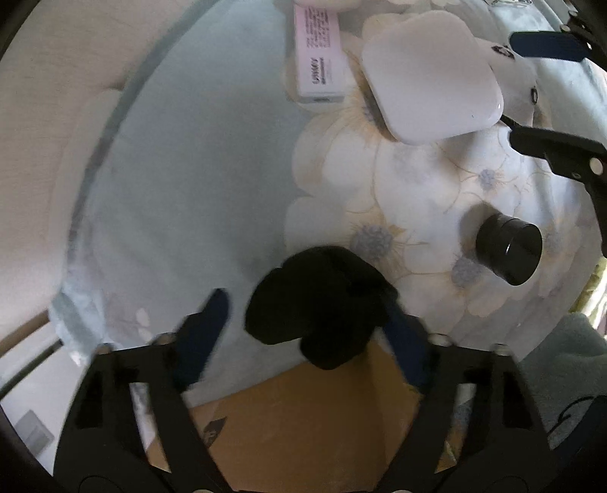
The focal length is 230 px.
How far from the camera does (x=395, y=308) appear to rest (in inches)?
3.61

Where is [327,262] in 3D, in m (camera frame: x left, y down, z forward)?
(-0.012, 0.009, 0.110)

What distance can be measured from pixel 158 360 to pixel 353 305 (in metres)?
0.086

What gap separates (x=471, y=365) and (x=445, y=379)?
0.013 metres

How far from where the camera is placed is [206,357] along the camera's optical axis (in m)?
0.083

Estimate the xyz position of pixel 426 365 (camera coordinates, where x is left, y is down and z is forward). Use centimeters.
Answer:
(-4.3, 4.1, 6.3)

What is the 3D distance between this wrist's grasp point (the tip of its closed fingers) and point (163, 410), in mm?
95

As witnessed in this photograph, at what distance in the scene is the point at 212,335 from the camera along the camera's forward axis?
91mm

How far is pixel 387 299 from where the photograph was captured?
100mm

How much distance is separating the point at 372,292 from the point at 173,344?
8.9 cm

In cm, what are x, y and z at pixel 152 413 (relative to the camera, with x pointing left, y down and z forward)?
(4.2, 4.7, 4.1)

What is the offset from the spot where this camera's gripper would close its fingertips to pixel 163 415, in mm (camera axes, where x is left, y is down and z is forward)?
(38, 13, -88)

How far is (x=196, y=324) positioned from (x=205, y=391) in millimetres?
133

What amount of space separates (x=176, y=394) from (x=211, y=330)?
0.041m

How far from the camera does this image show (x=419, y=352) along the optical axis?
6.8 centimetres

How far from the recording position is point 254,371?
147 millimetres

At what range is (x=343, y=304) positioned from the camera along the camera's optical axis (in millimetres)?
106

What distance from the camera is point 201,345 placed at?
0.270 ft

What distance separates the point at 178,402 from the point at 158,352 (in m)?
0.023

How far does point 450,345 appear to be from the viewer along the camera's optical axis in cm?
6.6
